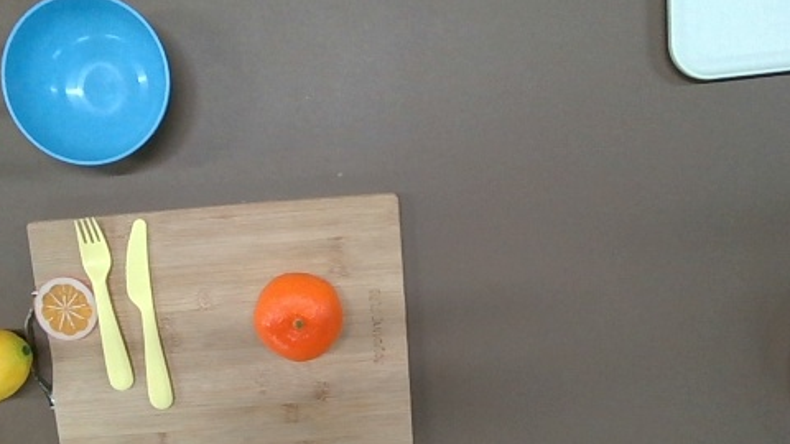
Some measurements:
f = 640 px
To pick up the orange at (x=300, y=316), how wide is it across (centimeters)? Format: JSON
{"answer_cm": 7.2}
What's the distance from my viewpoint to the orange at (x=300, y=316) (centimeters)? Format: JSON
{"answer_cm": 51.9}
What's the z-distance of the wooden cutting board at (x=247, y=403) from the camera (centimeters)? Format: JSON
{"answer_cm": 58.9}
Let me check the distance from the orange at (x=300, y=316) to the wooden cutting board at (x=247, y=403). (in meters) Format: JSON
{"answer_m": 0.122}
